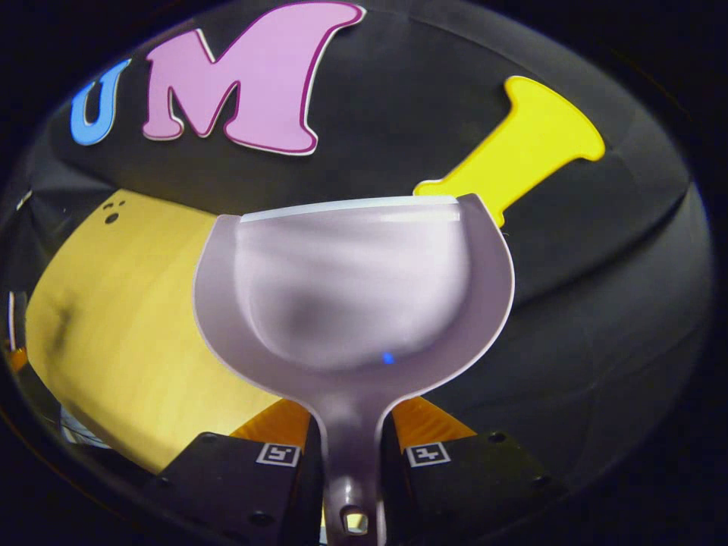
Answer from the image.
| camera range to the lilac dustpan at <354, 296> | 165 millimetres |
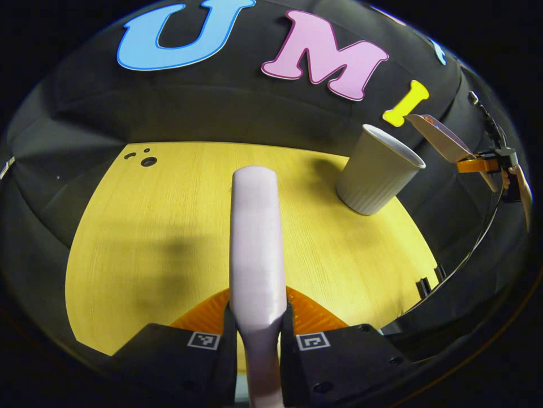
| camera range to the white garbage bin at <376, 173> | 414 millimetres |
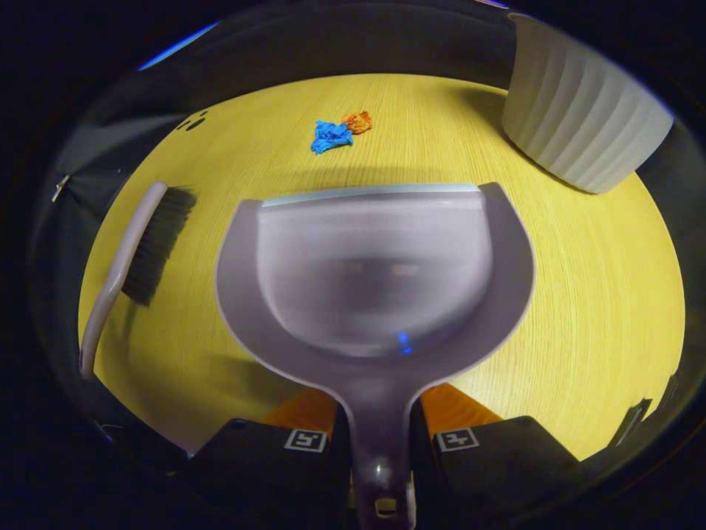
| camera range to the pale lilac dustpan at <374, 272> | 160 millimetres |
